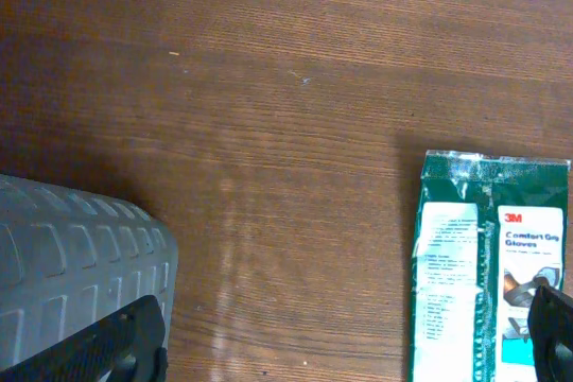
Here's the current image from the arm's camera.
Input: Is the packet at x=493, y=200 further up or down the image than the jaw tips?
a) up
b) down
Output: a)
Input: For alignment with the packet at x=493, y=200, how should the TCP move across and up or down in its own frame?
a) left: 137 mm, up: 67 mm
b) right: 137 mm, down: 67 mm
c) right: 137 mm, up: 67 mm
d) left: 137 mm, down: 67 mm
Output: b)
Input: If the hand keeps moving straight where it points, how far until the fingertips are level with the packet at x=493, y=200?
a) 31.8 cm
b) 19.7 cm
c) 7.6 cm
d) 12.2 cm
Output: b)
